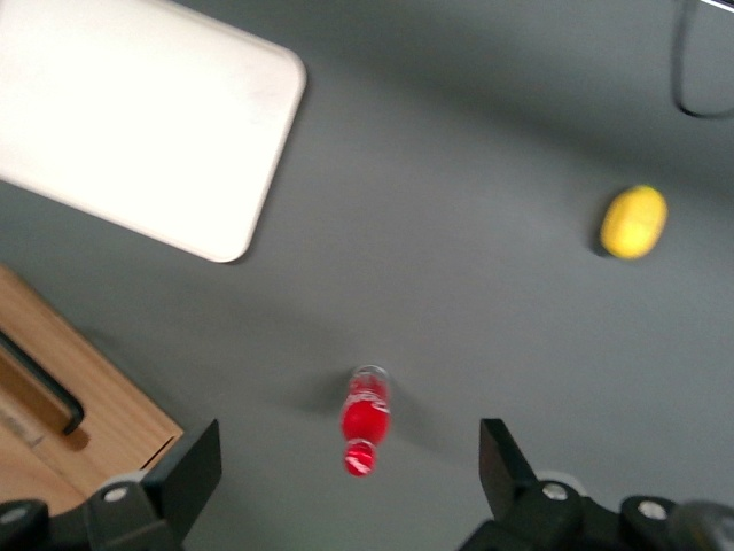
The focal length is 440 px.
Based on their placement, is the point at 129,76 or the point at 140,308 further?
the point at 140,308

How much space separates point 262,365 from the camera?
0.591 meters

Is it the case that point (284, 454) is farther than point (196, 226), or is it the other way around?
point (284, 454)

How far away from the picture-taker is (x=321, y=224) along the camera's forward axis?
21.92 inches

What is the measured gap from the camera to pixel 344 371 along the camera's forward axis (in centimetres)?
58.9

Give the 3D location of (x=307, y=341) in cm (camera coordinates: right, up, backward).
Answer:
(-8.5, -8.7, -58.3)

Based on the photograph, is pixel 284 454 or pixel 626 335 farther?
pixel 284 454

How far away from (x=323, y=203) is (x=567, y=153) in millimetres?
304

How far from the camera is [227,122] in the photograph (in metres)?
0.537

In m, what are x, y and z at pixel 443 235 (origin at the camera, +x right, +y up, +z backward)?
(0.089, 0.050, -0.555)

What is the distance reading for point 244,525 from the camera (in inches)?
24.94

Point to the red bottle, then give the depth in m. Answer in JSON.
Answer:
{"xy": [365, 420], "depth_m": 0.459}

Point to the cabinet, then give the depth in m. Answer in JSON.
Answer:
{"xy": [63, 414], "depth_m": 0.482}

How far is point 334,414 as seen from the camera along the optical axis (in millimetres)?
600

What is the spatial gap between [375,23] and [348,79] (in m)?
0.071

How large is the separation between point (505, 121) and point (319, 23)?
0.248 m

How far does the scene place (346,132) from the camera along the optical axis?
1.761 ft

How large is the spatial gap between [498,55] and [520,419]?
0.463 metres

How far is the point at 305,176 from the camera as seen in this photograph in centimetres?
54.7
